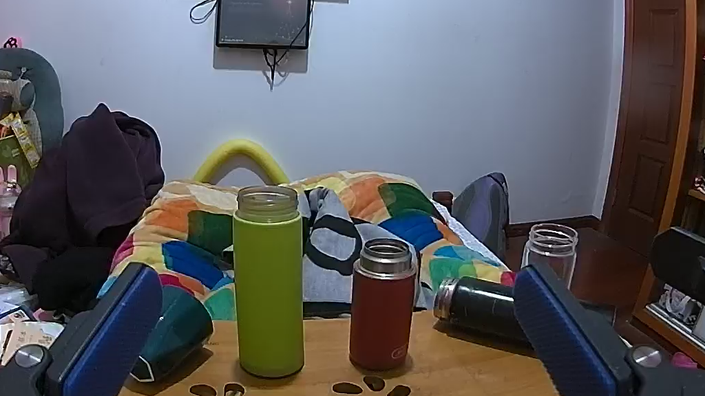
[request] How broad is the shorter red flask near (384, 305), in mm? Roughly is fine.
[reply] 61 mm wide.
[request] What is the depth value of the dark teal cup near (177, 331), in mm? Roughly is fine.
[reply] 347 mm or so.
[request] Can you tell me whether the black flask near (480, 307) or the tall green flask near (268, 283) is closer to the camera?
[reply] The tall green flask is nearer the lens.
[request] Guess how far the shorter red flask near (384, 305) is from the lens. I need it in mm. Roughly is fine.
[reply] Roughly 369 mm.
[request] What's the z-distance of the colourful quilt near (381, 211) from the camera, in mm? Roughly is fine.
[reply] 1078 mm from the camera.
